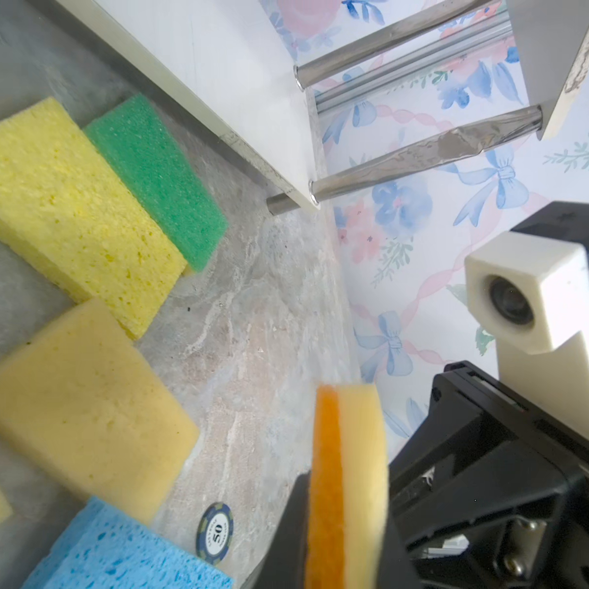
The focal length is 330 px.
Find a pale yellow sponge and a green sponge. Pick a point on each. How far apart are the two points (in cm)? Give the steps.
Pale yellow sponge: pixel (26, 174), depth ~ 17.3 cm
Green sponge: pixel (128, 133), depth ~ 23.2 cm
Offset across the image ~ 5.1 cm
Depth offset = 23.2 - 17.3 = 5.9 cm
Distance = sqrt(offset across the image**2 + depth offset**2) = sqrt(5.1**2 + 5.9**2) = 7.8 cm
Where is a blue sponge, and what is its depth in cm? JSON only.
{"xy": [108, 553], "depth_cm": 16.1}
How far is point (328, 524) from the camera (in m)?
0.07
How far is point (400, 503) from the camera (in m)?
0.15
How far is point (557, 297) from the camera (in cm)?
9.9
